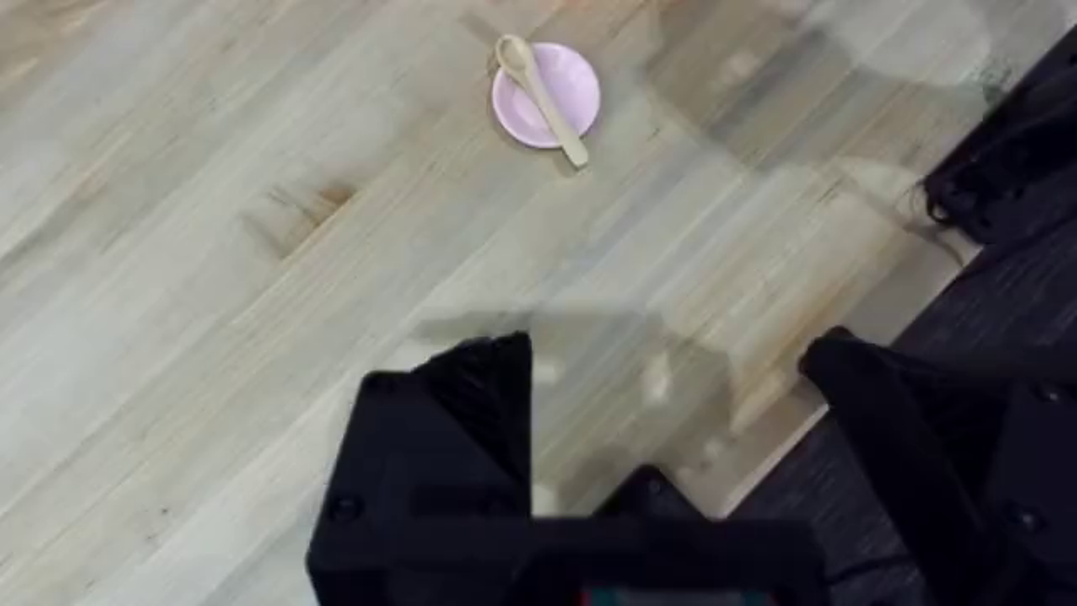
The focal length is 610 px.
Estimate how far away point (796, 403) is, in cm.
45.4
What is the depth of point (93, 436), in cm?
42.6
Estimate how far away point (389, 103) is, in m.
0.454
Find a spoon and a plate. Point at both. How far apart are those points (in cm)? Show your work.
Spoon: pixel (542, 98), depth ≈ 45.1 cm
Plate: pixel (572, 83), depth ≈ 45.5 cm
Gap in the image plane ≈ 2.6 cm
Depth gap = 45.5 - 45.1 = 0.4 cm
Straight-line distance = √(gap in the image plane² + depth gap²) = √(2.6² + 0.4²) = 2.6 cm
